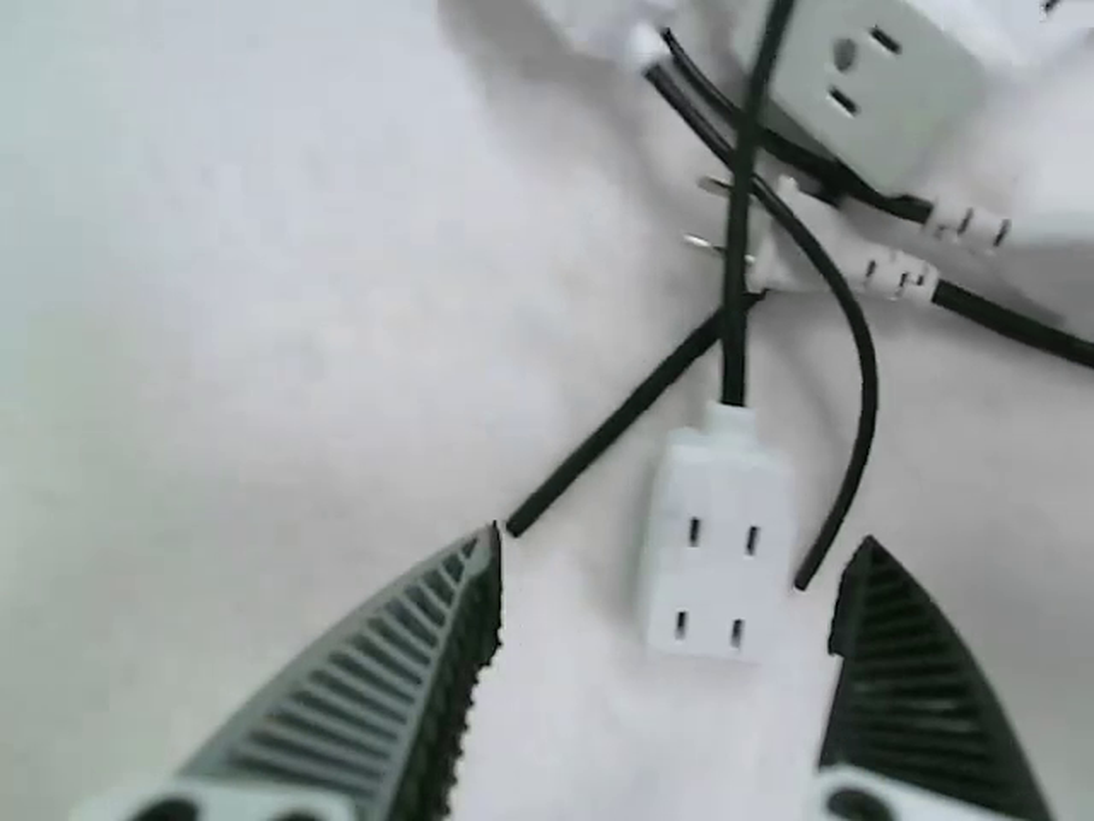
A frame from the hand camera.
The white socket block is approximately 3.1 cm in width.
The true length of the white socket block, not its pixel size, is 5.5 cm.
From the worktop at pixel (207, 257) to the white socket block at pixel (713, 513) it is 12.2 cm.
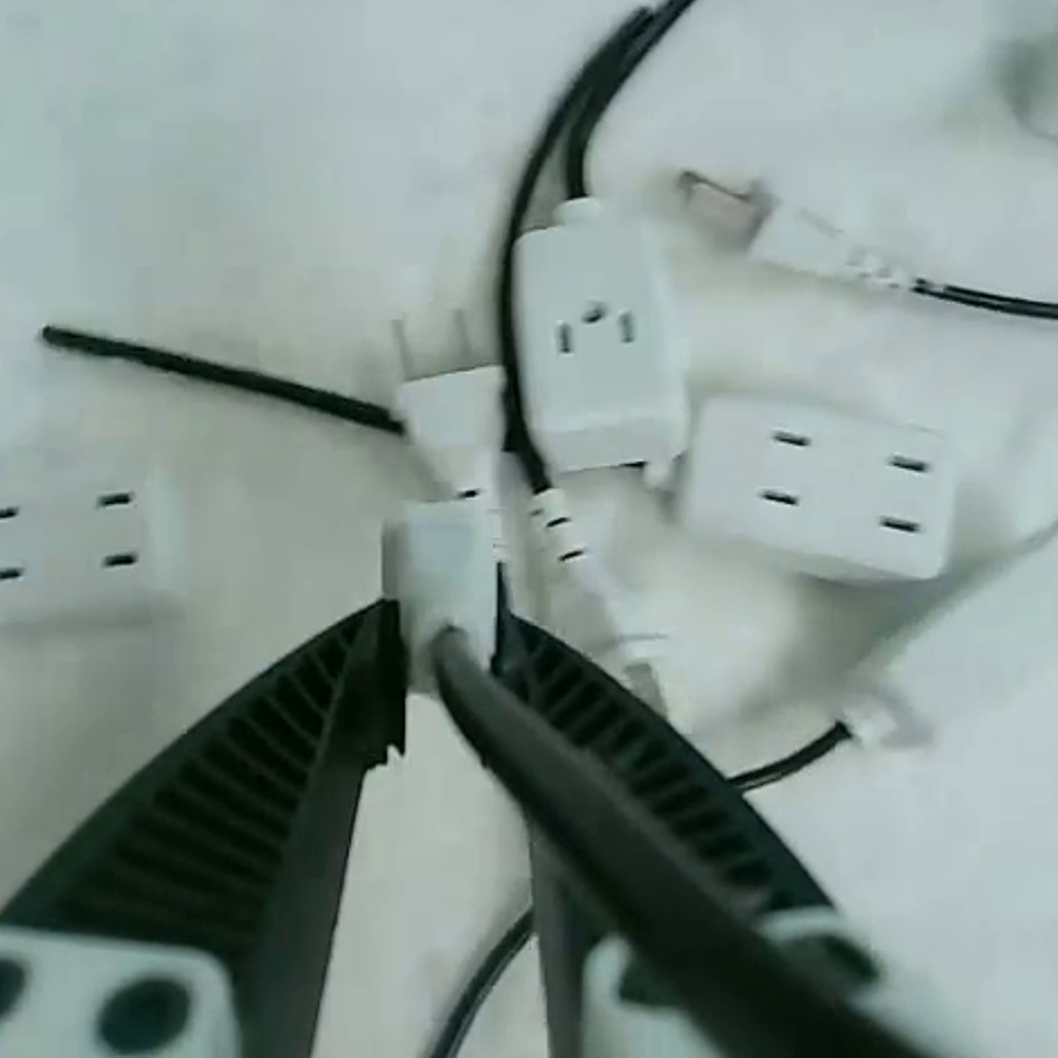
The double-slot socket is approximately 3.2 cm in width.
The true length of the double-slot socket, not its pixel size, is 5.0 cm.
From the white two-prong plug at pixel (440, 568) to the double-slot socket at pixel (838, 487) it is 9.7 cm.
